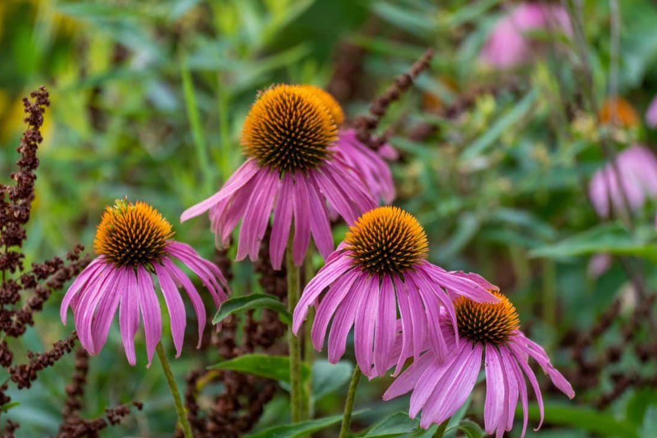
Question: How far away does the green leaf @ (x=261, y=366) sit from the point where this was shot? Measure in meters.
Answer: 0.570 meters.

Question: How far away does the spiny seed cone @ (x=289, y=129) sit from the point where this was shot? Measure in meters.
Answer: 0.539 meters.

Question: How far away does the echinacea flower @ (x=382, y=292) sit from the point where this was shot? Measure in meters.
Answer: 0.498 meters.

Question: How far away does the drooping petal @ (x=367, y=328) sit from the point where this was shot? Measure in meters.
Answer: 0.490 meters.

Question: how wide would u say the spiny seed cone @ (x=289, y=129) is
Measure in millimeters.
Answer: 36 millimeters.

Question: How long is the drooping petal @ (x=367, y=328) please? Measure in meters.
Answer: 0.035 meters.

